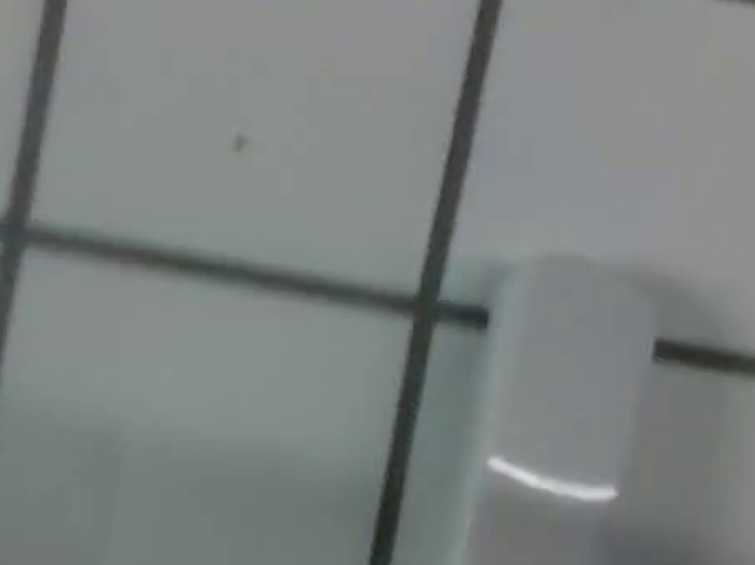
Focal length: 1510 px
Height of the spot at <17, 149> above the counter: 0.0 in
